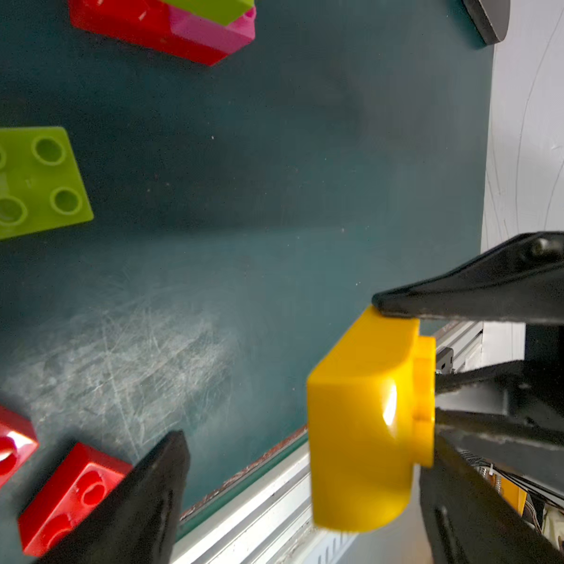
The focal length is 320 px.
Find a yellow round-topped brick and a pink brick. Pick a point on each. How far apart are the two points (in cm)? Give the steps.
Yellow round-topped brick: at (372, 408), depth ≈ 7.3 cm
Pink brick: at (227, 38), depth ≈ 14.3 cm
Difference in the image plane ≈ 13.9 cm
Depth difference = 14.3 - 7.3 = 7.0 cm
Straight-line distance = sqrt(difference in the image plane^2 + depth difference^2) = sqrt(13.9^2 + 7.0^2) = 15.6 cm
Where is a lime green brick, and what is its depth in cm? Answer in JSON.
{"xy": [14, 165], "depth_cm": 10.3}
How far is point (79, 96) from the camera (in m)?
0.125
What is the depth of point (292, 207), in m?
0.215
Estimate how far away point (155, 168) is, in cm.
14.9
